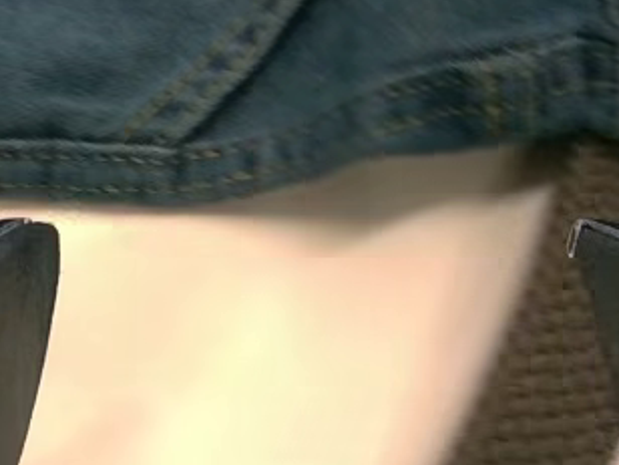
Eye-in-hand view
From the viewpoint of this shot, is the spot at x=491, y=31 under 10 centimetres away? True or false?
false
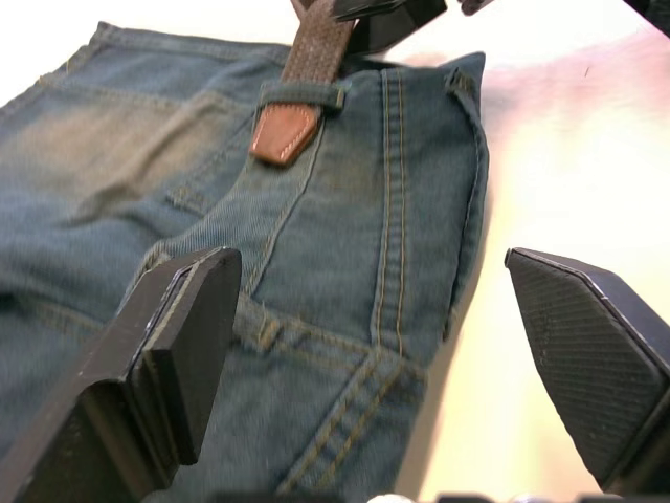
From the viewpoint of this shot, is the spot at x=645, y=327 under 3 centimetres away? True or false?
false
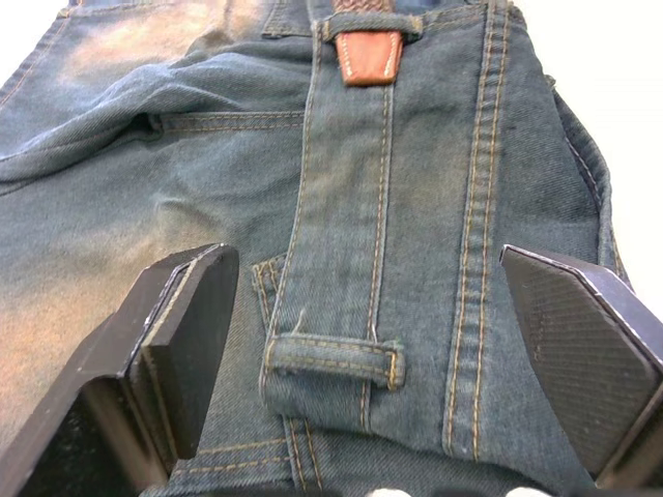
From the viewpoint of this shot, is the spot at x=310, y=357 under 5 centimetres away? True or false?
false
